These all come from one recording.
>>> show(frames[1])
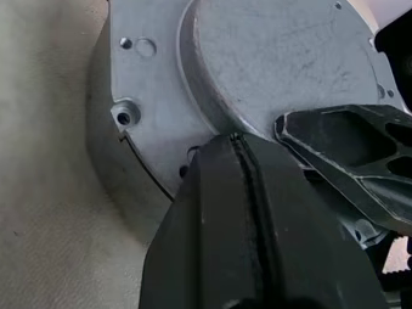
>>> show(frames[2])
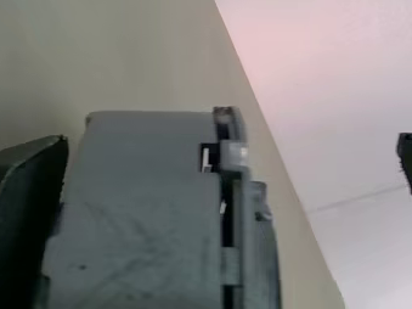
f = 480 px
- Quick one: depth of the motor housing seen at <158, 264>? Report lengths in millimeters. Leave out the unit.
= 71
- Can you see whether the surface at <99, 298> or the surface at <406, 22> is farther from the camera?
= surface at <406, 22>
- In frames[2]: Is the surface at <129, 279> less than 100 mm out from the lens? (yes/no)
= yes
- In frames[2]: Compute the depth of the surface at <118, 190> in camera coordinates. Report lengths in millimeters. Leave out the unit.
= 82
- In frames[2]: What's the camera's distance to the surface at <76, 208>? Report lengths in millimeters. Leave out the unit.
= 79
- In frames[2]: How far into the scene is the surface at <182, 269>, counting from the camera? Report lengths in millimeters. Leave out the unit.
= 71
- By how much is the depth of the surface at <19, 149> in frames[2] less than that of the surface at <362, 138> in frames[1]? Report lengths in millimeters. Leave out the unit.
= 29
